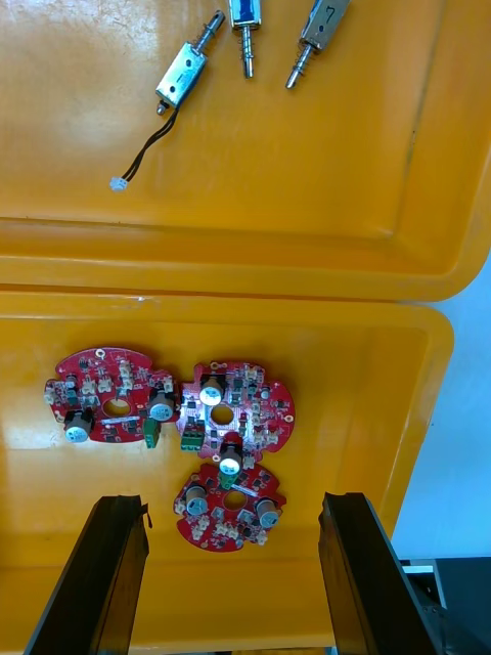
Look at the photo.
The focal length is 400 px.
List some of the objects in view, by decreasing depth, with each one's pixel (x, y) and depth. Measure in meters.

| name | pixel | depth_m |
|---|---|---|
| red circuit board | [222, 529] | 0.336 |
| yellow plastic tray | [364, 380] | 0.300 |
| red circuit board | [263, 410] | 0.294 |
| red circuit board | [89, 378] | 0.272 |
| yellow plastic tray | [371, 177] | 0.250 |

